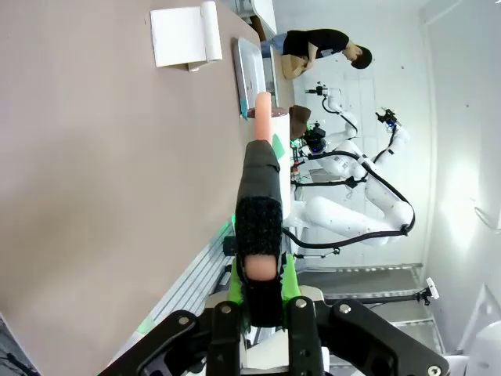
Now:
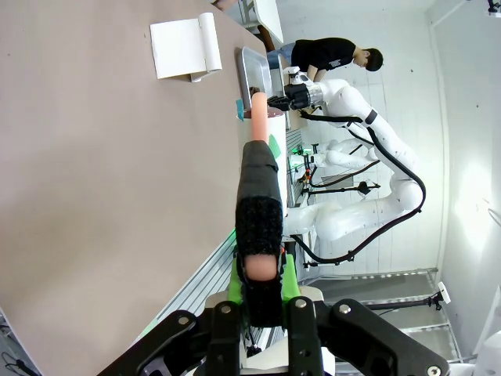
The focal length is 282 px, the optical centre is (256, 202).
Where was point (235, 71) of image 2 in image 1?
[230, 61]
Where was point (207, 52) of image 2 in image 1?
[208, 41]
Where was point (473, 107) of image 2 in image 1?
[464, 107]
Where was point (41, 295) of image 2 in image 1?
[36, 293]
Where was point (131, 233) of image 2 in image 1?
[128, 225]
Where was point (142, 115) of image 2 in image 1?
[140, 104]
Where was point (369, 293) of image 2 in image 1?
[354, 286]
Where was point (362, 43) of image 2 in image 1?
[355, 38]
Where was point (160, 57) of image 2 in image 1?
[160, 45]
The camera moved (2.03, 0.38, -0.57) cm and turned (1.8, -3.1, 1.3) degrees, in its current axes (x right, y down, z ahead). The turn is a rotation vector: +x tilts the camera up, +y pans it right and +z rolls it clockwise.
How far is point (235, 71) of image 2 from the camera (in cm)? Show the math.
Match in image 1: (230, 61)
Lens distortion: too large to triangulate
Depth by eye: about 77.8 cm
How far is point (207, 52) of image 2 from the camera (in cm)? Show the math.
Match in image 1: (208, 41)
Lens distortion: too large to triangulate
Depth by eye: about 42.9 cm
